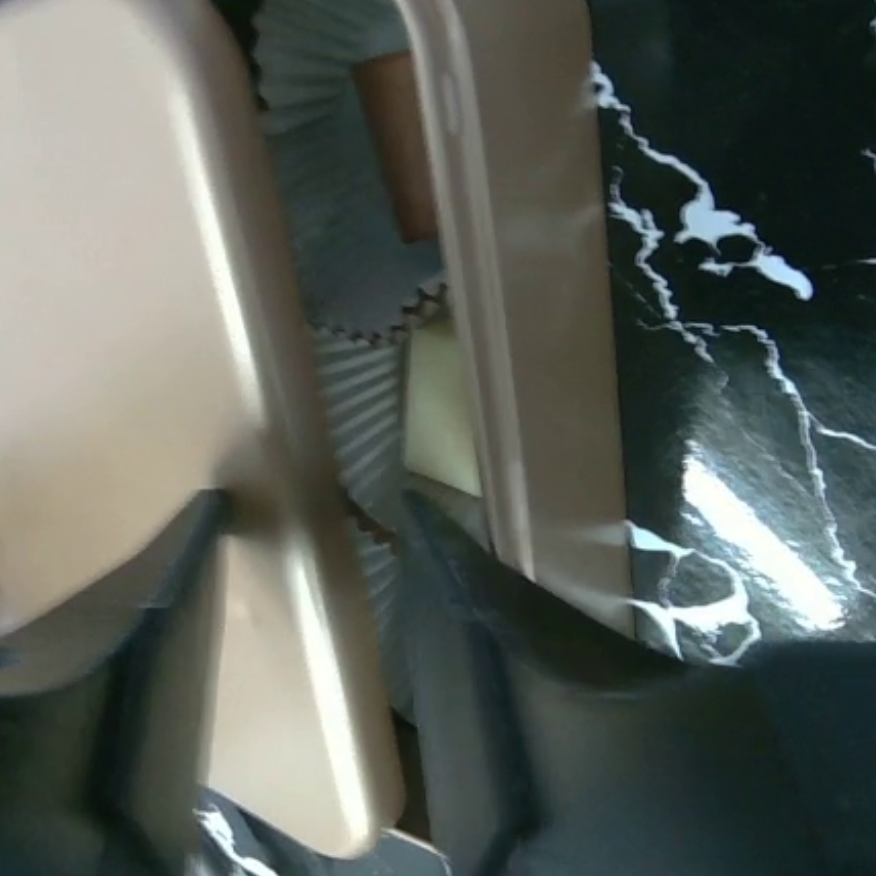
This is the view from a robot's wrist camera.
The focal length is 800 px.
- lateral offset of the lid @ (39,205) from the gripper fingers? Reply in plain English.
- For the lid @ (39,205): 5.0 centimetres to the left.
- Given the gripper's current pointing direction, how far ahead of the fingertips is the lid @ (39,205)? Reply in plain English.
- 4.1 centimetres.
